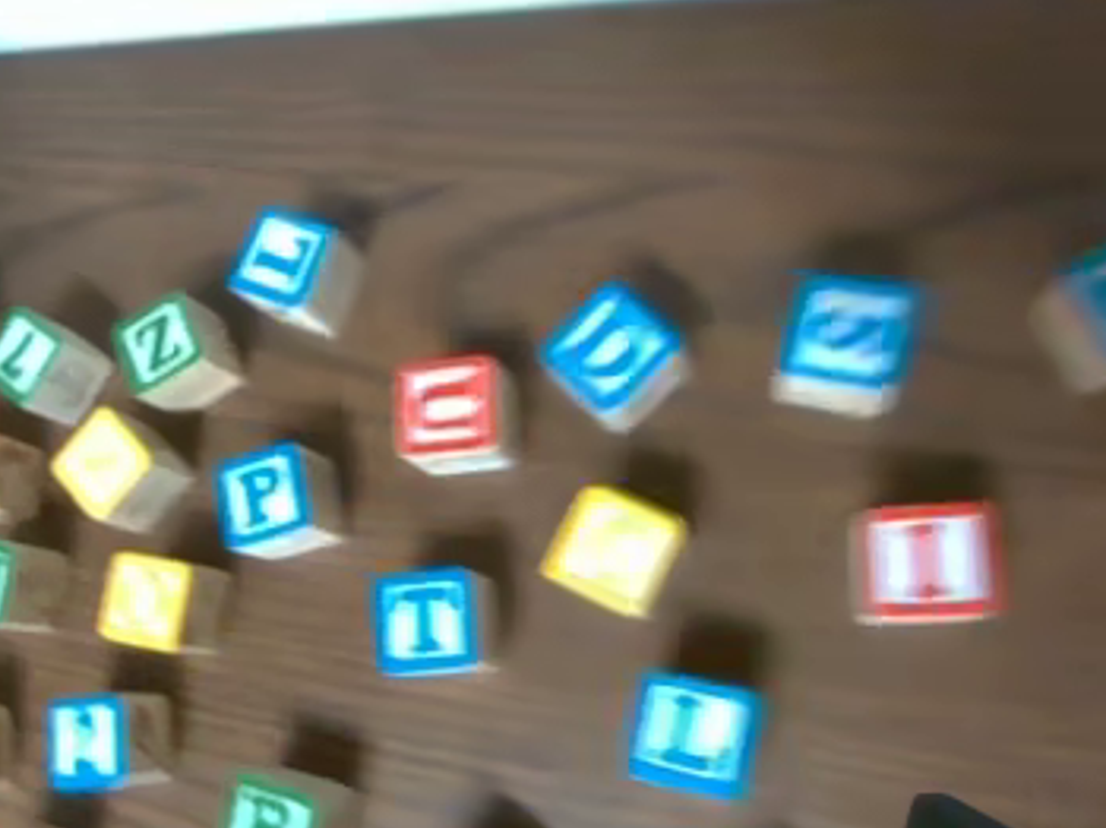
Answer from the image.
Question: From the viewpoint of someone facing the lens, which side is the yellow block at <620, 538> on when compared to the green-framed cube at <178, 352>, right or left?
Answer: Left

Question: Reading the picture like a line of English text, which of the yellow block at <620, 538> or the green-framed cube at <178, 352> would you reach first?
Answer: The green-framed cube

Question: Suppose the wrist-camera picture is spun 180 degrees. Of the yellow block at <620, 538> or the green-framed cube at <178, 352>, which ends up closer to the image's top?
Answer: The yellow block

